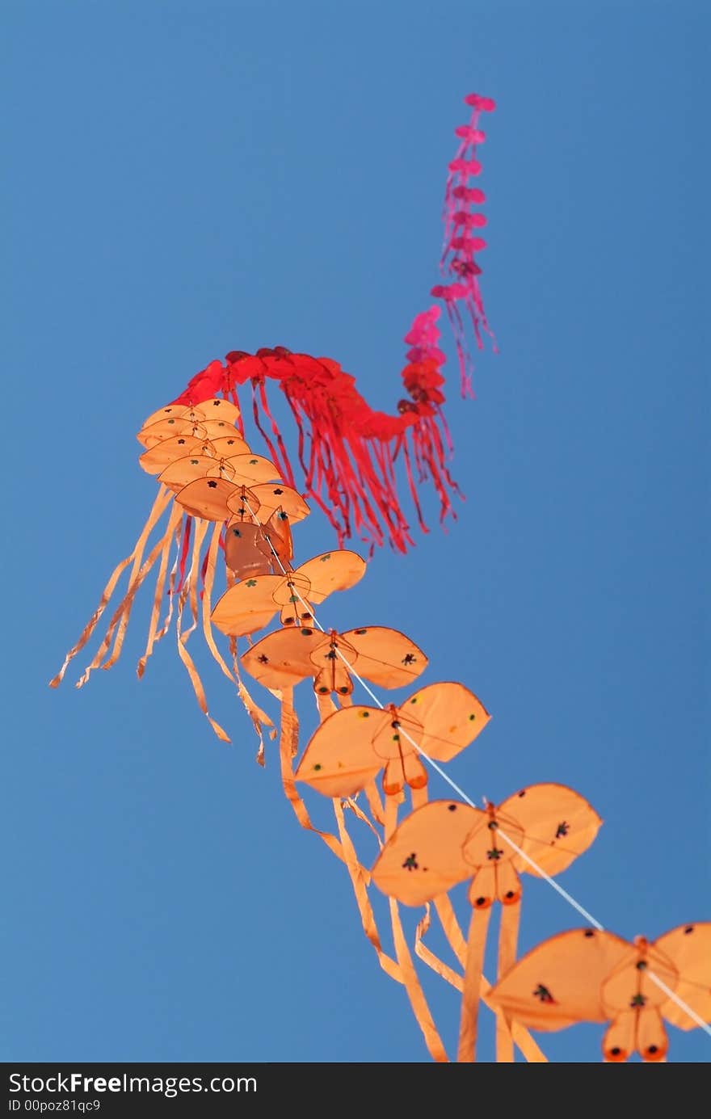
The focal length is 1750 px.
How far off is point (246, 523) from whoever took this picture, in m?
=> Approx. 4.24 m.
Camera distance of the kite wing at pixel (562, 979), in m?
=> Approx. 2.95 m.
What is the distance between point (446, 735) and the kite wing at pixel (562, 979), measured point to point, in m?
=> Approx. 0.68 m.
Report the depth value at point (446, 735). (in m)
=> Approx. 3.50 m.
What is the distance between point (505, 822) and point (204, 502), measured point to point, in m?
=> Approx. 1.39 m.
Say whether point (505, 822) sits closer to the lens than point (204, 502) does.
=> Yes.
